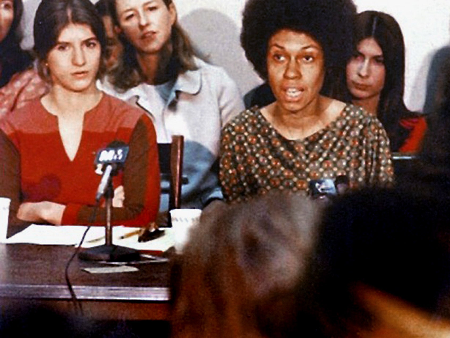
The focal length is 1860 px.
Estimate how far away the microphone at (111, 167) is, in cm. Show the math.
Edges: (128, 145), (96, 200)
True span across the view: about 20.4 cm
Span in the image = sqrt((128 - 96)^2 + (200 - 145)^2) = 64 px
Depth = focal length * true span / span in the image = 1860 * 20.4 / 64 = 592.9 cm
